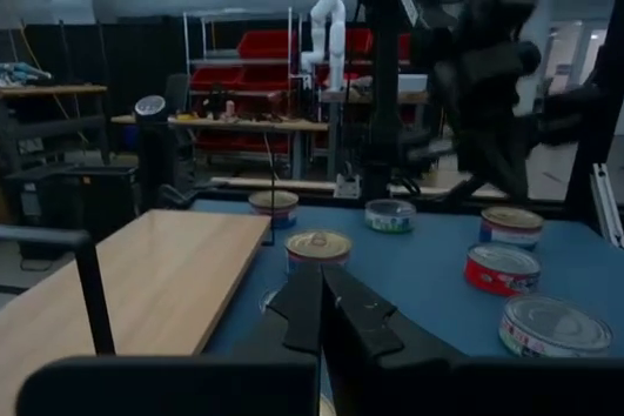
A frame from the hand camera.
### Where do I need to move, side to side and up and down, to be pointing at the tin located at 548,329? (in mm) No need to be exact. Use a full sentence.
To line the gripper up with the tin located at 548,329, it should move 215 millimeters right and 151 millimeters down.

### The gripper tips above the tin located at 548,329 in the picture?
Yes.

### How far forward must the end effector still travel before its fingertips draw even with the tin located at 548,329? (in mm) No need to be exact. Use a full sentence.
The forward offset of the tin located at 548,329 from the gripper's fingertips along the approach axis is 181 millimeters.

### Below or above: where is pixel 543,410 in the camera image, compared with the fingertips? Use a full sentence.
Pixel 543,410 appears below the fingertips in the camera image.

